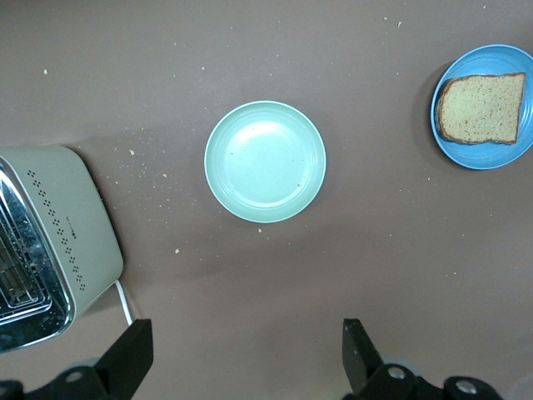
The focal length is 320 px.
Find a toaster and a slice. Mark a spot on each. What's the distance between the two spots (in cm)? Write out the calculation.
Toaster: at (60, 250), depth ≈ 40.0 cm
Slice: at (478, 106), depth ≈ 52.3 cm
Offset across the image ≈ 64.1 cm
Depth offset = 52.3 - 40.0 = 12.3 cm
Straight-line distance = √(offset across the image² + depth offset²) = √(64.1² + 12.3²) = 65.3 cm
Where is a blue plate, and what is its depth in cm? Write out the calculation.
Position in the image: (493, 58)
Edges: (481, 47), (481, 169)
Span in pixels = 169 - 47 = 122 px
Physical span ≈ 19.7 cm
Depth = focal length · physical span / span in pixels = 320 · 19.7 / 122 = 51.7 cm
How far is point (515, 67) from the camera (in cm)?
52.9
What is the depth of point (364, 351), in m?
0.119
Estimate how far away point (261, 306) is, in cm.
60.0
